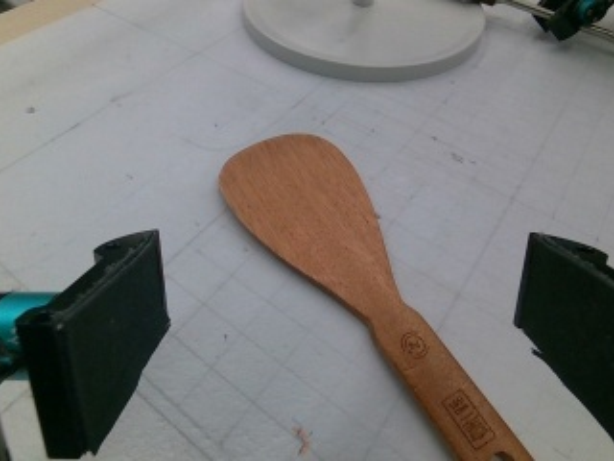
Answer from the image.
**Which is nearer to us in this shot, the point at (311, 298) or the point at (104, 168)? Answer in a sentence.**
Of the point at (311, 298) and the point at (104, 168), the shallower in depth is the point at (311, 298).

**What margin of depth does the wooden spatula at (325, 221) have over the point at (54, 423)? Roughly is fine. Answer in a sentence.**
The front-to-back separation from the point at (54, 423) back to the wooden spatula at (325, 221) is 16 centimetres.

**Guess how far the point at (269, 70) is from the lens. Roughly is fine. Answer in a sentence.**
From the lens, the point at (269, 70) is about 31 centimetres away.

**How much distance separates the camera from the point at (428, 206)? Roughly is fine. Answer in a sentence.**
The camera sees the point at (428, 206) at a depth of 24 centimetres.

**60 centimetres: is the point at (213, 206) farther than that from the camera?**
no

